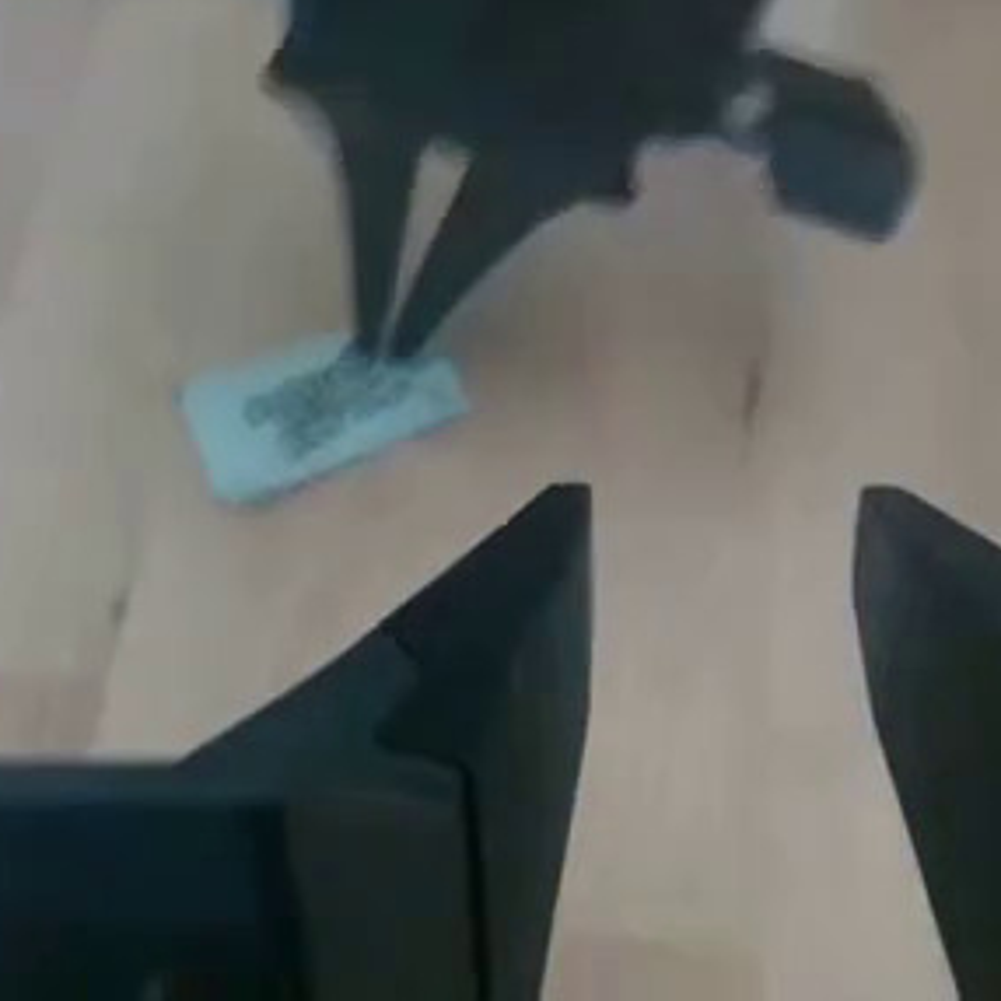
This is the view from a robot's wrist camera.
<question>What size is the sachet along its longest edge in mm? Answer in JSON.</question>
<answer>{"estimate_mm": 63}</answer>
<question>What's the depth of the sachet in this frame in mm? Answer in JSON.</question>
<answer>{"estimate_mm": 271}</answer>
